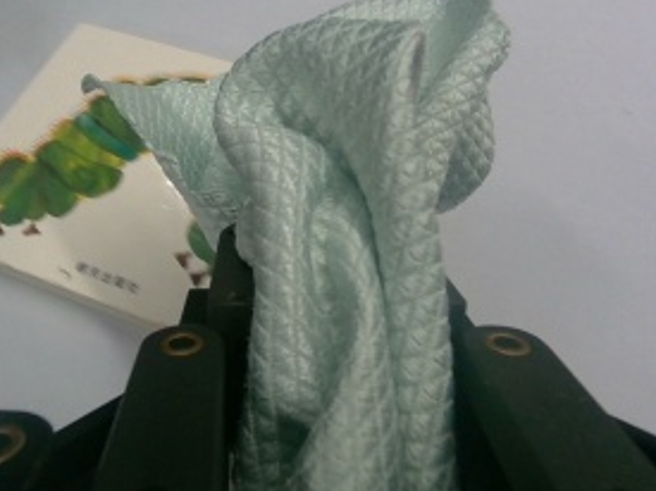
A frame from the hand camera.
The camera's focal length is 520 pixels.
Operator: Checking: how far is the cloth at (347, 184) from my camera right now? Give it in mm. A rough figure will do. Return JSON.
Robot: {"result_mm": 84}
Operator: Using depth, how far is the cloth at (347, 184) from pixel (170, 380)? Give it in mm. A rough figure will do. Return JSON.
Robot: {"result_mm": 41}
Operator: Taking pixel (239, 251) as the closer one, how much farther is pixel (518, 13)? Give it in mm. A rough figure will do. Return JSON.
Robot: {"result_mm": 202}
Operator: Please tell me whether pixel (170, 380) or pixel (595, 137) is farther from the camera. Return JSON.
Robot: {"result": "pixel (595, 137)"}
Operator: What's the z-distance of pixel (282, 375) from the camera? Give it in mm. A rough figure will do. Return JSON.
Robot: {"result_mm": 71}
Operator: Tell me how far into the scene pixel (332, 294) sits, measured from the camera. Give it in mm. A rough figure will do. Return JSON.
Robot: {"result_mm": 76}
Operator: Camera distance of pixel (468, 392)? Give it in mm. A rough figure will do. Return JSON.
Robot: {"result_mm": 68}
